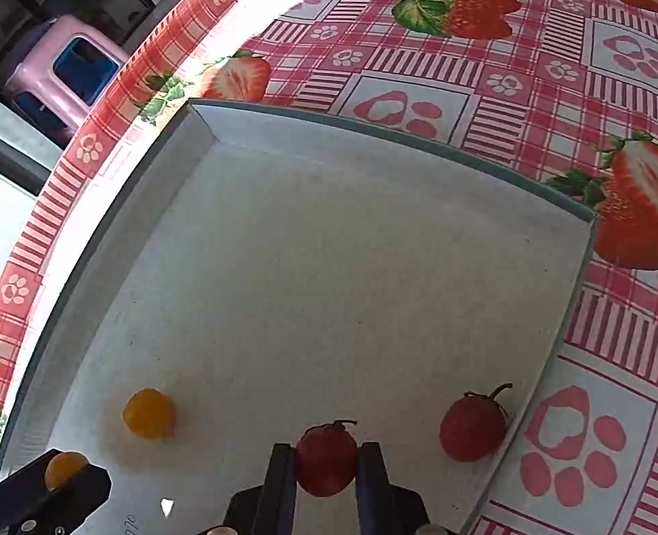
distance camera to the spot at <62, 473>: 140 millimeters
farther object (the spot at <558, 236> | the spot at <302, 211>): the spot at <302, 211>
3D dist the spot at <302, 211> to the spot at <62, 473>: 165 millimeters
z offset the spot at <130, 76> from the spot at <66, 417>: 30 millimeters
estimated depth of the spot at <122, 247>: 207 millimeters
